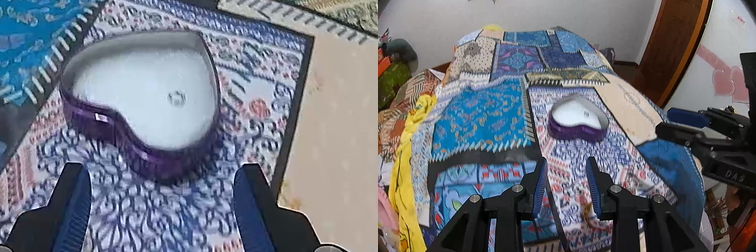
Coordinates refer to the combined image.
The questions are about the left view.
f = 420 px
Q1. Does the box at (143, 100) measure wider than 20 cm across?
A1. no

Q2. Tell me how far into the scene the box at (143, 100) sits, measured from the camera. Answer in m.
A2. 0.252 m

